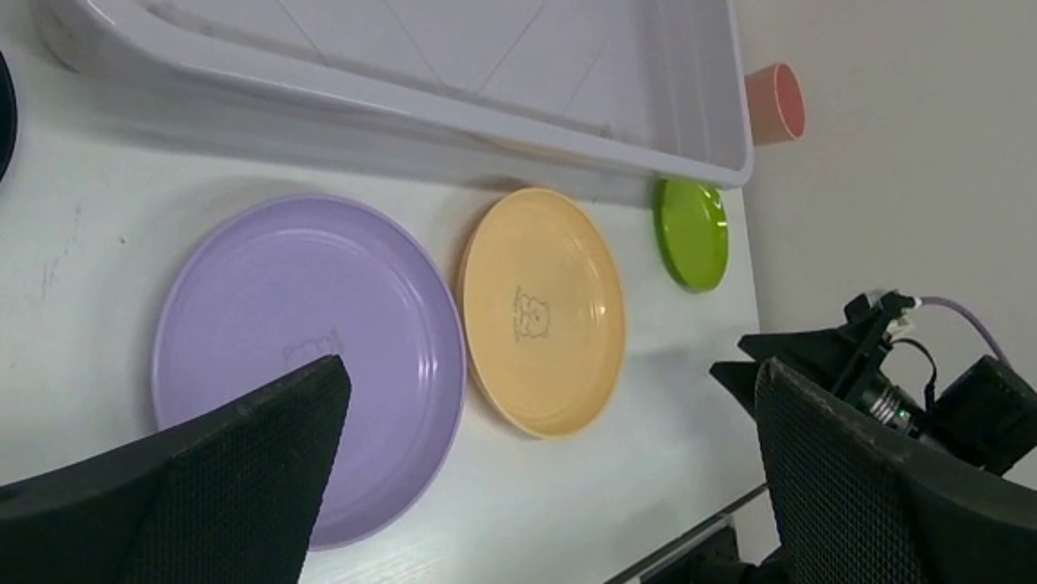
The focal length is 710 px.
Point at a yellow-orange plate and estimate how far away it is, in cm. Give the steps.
Location: (541, 292)
Opposite edges: (523, 189), (564, 435)
Apparent span = √((564 - 523)² + (435 - 189)²) = 249 px
Actual span ≈ 20.0 cm
Distance = focal length × actual span / apparent span = 710 × 20.0 / 249 = 57.0 cm
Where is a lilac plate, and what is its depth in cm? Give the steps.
Location: (306, 277)
Opposite edges: (191, 257), (445, 457)
Apparent span = √((445 - 191)² + (457 - 257)²) = 323 px
Actual span ≈ 19.5 cm
Distance = focal length × actual span / apparent span = 710 × 19.5 / 323 = 42.9 cm
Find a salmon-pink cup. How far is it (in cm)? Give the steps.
Location: (777, 106)
Opposite edges: (771, 68), (781, 140)
Apparent span = √((781 - 771)² + (140 - 68)²) = 73 px
Actual span ≈ 7.8 cm
Distance = focal length × actual span / apparent span = 710 × 7.8 / 73 = 75.9 cm
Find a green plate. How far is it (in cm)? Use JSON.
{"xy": [689, 209], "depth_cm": 80.6}
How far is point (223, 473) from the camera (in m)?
0.097
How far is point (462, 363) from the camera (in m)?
0.479
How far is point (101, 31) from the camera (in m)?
0.250
